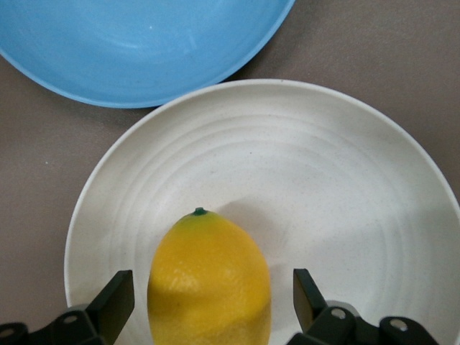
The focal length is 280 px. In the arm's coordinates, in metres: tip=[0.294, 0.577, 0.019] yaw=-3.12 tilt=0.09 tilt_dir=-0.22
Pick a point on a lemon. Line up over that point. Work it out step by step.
Lemon: at (210, 294)
Where the gripper would land: (213, 274)
Error right in the picture ≈ 0.004 m
Error up in the picture ≈ 0.011 m, after correcting for the viewing angle (in raw pixels, the point is below the landing spot)
Picture right, in the arm's axes = (cos(yaw), sin(yaw)) = (cos(-3.12), sin(-3.12)) = (-1.000, -0.022)
Picture up, in the arm's axes = (-sin(yaw), cos(yaw)) = (0.022, -1.000)
Move = error right × picture right + error up × picture up = 0.004 × (-1.000, -0.022) + 0.011 × (0.022, -1.000) = (-0.004, -0.011) m
Target = tip + move = (0.294, 0.577) + (-0.004, -0.011) = (0.290, 0.566) m
Distance to move = √((-0.004)² + (-0.011)²) = 0.012 m
Lined up before moving (within 0.02 m)? 0.012 < 0.02, so yes
